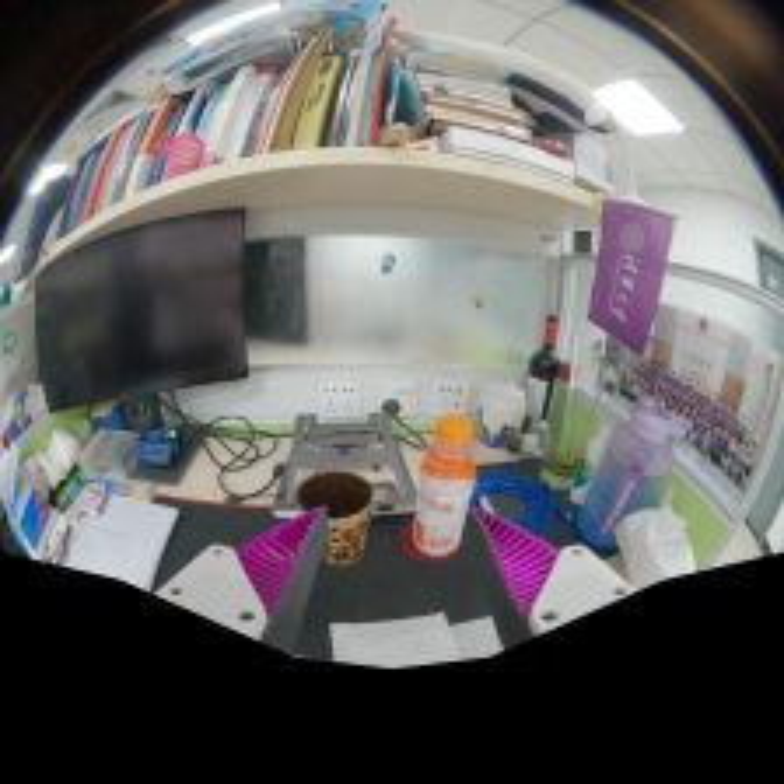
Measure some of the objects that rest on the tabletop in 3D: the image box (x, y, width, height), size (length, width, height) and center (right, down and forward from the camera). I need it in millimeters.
- patterned paper cup: [298, 472, 73, 95], [86, 84, 104], [-72, 165, 353] mm

